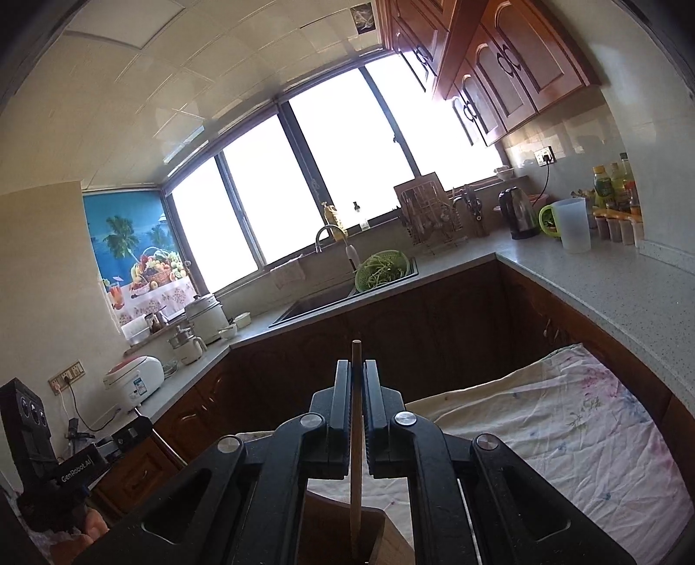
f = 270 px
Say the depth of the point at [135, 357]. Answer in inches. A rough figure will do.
47 inches.
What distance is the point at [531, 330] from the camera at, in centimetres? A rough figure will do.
81 centimetres.
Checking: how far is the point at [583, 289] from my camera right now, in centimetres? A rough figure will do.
44 centimetres.
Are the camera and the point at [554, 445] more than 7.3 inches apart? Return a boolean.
True
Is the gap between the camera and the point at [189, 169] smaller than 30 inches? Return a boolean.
False
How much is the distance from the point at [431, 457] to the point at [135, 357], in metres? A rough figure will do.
1.79 metres.
